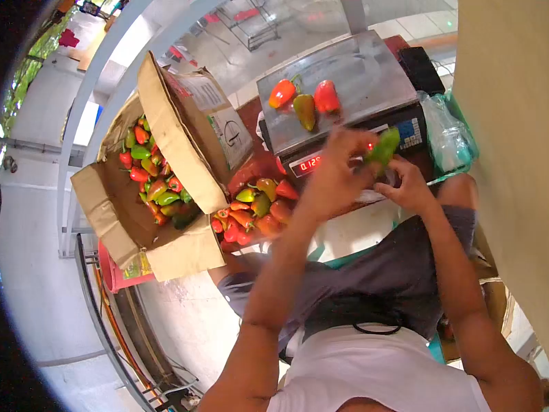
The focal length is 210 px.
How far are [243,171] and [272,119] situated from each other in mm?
225

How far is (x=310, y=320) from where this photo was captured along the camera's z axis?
1.354 ft

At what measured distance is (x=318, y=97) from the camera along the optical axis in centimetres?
37.7

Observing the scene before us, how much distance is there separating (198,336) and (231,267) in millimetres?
1439

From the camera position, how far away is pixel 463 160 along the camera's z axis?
0.333 metres

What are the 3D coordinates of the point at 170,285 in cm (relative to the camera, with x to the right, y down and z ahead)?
(-95.4, 70.8, 163.9)

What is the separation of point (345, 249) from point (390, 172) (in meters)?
0.619

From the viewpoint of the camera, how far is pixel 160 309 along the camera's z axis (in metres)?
1.834

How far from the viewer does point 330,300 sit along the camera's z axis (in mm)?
401

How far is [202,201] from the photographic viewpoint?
0.354 m

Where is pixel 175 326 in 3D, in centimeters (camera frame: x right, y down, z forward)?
(-103.8, 117.6, 169.1)

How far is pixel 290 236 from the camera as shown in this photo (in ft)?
0.982

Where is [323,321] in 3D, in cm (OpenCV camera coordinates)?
(9.3, 24.6, 39.1)

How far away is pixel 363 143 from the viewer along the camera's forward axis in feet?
0.882

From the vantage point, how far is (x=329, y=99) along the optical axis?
372 mm
